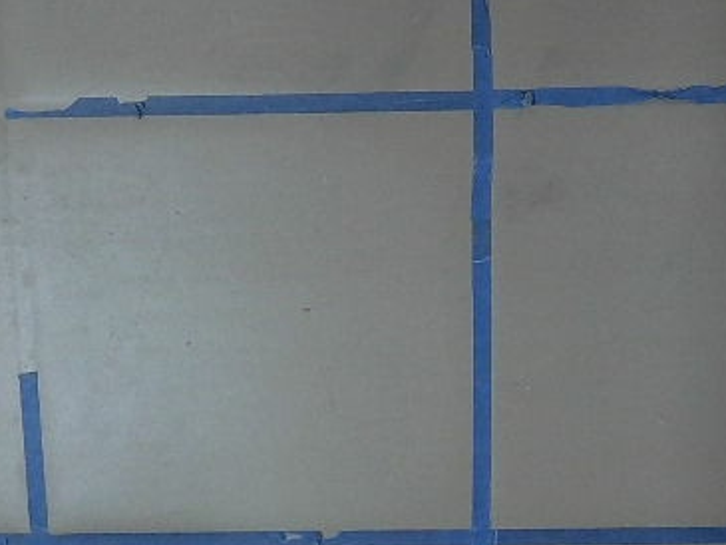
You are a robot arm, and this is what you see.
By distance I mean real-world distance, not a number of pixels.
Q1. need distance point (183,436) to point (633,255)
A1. A string stretched from point (183,436) to point (633,255) would measure 26.4 centimetres.

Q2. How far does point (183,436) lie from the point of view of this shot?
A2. Seen from the camera, point (183,436) lies at a depth of 51.4 centimetres.

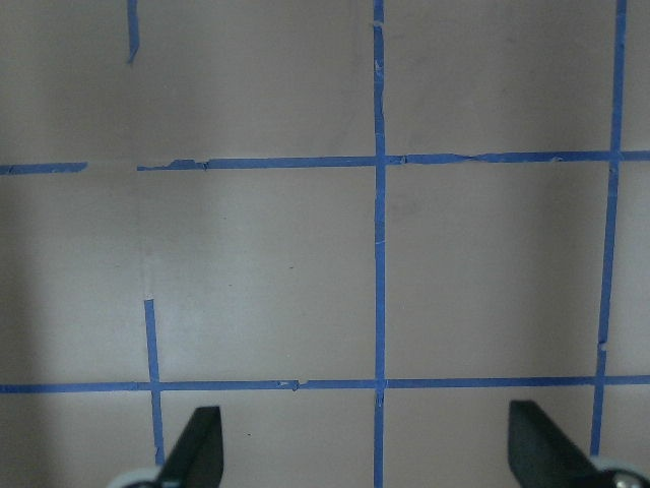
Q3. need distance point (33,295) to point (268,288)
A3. A string stretched from point (33,295) to point (268,288) would measure 25.6 centimetres.

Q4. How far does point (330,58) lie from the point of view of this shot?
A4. Seen from the camera, point (330,58) lies at a depth of 47.3 centimetres.

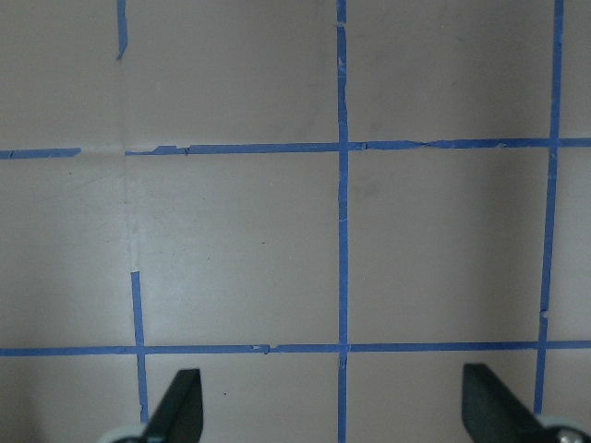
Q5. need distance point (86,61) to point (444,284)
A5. A string stretched from point (86,61) to point (444,284) would measure 48.6 centimetres.

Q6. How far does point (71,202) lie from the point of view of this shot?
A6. Seen from the camera, point (71,202) lies at a depth of 50.4 centimetres.

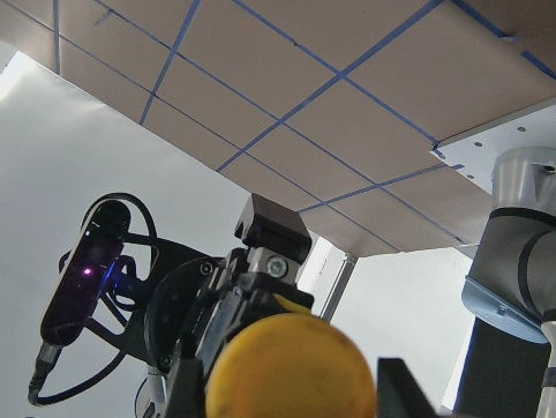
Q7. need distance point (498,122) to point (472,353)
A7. A string stretched from point (498,122) to point (472,353) would measure 95.3 centimetres.

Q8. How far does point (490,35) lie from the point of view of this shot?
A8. Seen from the camera, point (490,35) lies at a depth of 61.8 centimetres.

